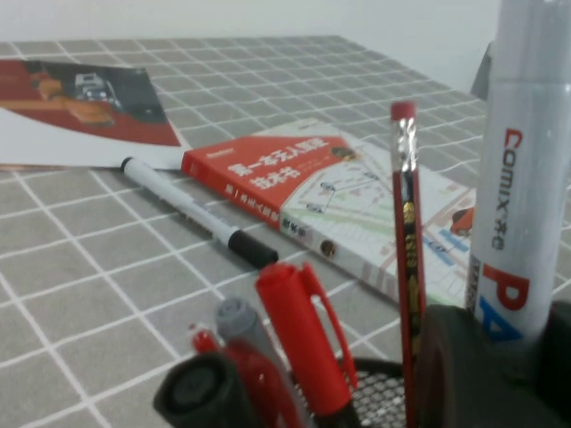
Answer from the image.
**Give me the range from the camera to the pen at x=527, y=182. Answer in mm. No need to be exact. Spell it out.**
one hundred millimetres

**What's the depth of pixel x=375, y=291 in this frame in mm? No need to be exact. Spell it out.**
three hundred sixty-two millimetres

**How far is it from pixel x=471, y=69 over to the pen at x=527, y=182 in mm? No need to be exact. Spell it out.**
one thousand one hundred ninety-seven millimetres

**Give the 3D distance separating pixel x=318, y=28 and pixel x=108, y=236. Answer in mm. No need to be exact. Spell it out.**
six hundred sixteen millimetres

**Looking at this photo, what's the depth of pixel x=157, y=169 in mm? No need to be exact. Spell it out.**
four hundred forty-two millimetres

